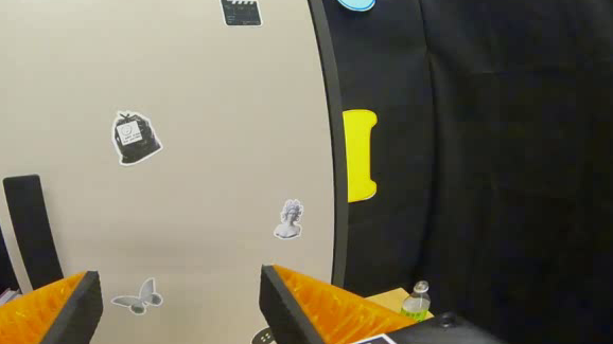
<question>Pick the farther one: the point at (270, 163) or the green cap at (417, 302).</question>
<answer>The green cap at (417, 302)</answer>
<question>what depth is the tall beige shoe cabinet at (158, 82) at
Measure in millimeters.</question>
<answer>~286 mm</answer>
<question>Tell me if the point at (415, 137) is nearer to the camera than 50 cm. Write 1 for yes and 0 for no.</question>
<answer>0</answer>
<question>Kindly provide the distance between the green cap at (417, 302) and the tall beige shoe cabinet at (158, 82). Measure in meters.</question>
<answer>~0.669 m</answer>
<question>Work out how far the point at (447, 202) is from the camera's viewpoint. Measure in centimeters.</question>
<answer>~112.2 cm</answer>
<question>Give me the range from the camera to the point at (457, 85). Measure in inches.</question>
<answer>~39.6 in</answer>
